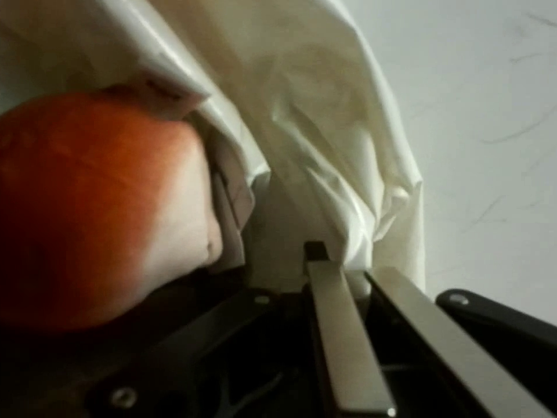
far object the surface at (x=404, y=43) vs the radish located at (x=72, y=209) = the surface at (x=404, y=43)
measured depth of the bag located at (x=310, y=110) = 0.14m
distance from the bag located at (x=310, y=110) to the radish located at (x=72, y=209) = 0.08m
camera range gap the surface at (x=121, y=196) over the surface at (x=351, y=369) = 0.03m
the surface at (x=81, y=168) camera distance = 0.11m
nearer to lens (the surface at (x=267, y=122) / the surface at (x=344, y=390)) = the surface at (x=344, y=390)
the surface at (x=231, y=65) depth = 0.14m
